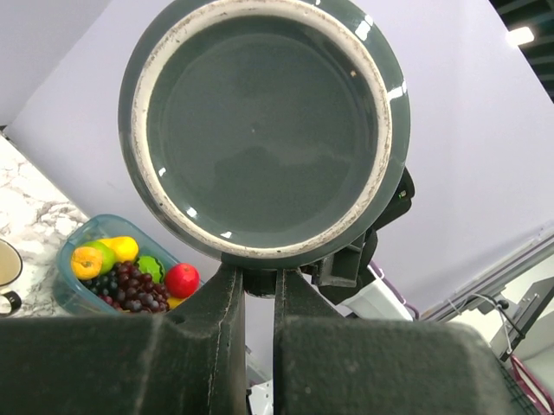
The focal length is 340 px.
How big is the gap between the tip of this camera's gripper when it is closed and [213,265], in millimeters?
743

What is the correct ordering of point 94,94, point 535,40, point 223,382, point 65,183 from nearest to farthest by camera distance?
point 223,382 < point 94,94 < point 65,183 < point 535,40

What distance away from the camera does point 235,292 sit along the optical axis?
9.3 centimetres

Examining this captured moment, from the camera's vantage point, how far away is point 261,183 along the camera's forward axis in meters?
0.11

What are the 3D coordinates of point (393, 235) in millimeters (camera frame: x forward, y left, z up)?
(804, -271, -57)

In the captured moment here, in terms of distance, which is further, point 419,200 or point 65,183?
point 65,183

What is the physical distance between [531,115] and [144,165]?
2.772 ft

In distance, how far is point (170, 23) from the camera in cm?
9.1

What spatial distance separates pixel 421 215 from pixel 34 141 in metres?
0.94

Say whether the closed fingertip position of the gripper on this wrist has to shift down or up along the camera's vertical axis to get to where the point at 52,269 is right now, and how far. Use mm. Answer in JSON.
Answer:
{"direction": "down", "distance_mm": 90}

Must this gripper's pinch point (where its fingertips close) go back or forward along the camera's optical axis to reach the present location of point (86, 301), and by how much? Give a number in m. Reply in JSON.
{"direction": "forward", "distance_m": 0.409}

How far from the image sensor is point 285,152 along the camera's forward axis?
0.10 meters

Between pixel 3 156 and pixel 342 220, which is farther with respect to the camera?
pixel 3 156

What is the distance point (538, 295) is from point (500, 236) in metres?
0.15

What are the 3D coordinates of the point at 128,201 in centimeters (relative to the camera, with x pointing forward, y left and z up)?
(83.6, 37.3, 2.6)

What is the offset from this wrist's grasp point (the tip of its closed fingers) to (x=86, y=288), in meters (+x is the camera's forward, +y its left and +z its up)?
(0.466, 0.347, -0.122)

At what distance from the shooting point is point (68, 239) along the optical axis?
1.973 feet

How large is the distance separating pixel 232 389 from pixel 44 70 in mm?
906

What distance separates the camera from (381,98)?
9.3 centimetres

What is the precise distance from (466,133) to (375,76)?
742 mm

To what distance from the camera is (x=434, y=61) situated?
68.0cm

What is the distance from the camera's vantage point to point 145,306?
62.8 cm

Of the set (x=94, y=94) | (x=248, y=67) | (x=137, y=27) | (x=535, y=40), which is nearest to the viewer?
(x=248, y=67)

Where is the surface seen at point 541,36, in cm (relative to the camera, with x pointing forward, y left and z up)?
(233.4, -182.0, 121.6)

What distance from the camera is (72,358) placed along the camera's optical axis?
0.03 meters

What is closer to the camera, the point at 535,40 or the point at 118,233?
the point at 118,233

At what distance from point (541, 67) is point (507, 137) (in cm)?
253.4
